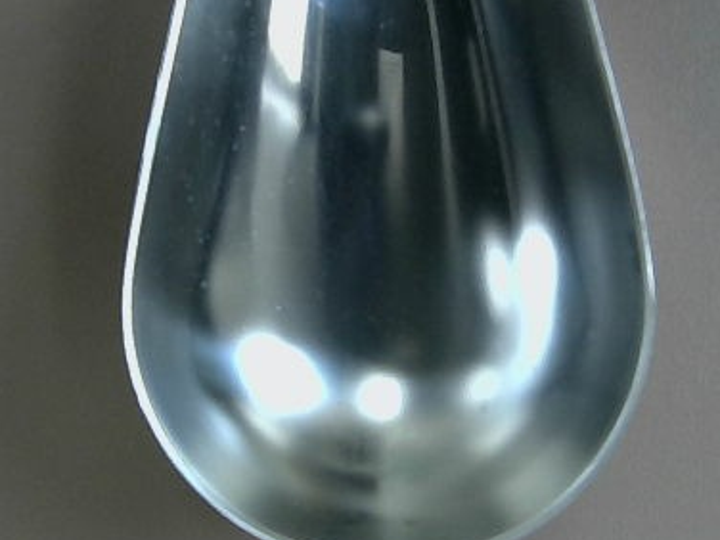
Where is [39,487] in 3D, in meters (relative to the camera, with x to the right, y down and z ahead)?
(-0.079, 0.054, 0.218)

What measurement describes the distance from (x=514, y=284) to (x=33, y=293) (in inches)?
4.49

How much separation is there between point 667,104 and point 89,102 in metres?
0.13

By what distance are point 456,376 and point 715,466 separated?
0.07 meters

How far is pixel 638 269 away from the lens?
18.4 centimetres

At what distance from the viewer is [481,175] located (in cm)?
18.6

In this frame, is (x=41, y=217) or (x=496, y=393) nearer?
(x=496, y=393)

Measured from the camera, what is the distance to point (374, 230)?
187mm

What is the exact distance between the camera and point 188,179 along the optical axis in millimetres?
191

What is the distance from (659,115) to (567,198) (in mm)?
31

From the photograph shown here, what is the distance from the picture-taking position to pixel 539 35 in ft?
0.61

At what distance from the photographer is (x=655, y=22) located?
19.4 centimetres

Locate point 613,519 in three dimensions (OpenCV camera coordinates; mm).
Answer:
(58, 57, 207)

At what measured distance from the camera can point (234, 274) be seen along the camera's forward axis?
0.19 metres

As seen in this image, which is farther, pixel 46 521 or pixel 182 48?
pixel 46 521

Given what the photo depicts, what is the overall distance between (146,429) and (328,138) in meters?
0.08

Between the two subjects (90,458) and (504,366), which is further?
(90,458)

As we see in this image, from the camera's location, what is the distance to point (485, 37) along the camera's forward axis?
0.606 feet

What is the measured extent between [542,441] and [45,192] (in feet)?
0.42

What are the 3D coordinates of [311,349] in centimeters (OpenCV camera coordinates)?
(-1.0, 1.7, 18.8)

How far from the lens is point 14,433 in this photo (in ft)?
0.71
